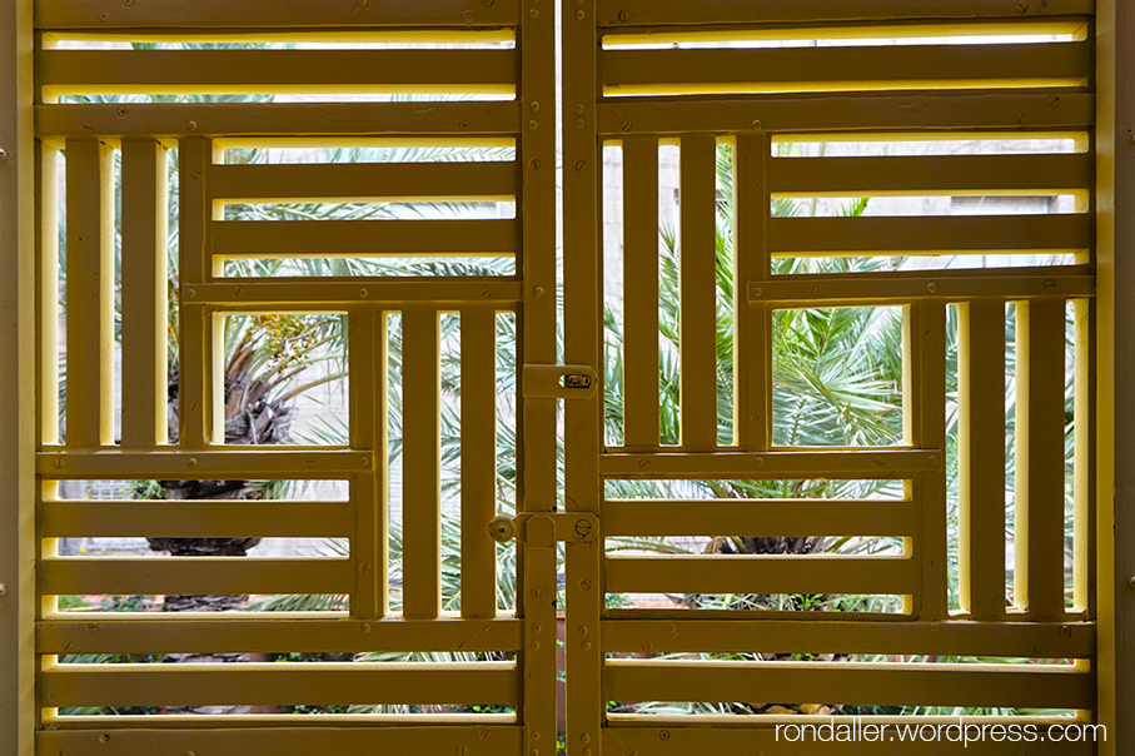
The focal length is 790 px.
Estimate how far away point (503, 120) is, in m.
1.102
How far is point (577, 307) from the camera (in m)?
1.093
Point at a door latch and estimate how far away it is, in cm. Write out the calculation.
Position in the image: (544, 528)
Edges: (489, 530), (598, 526)
Apparent span = sqrt((598 - 489)^2 + (530 - 526)^2) = 109 px
True span ≈ 15.0 cm
Depth = focal length * true span / apparent span = 790 * 15.0 / 109 = 108.7 cm
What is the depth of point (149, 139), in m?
1.109
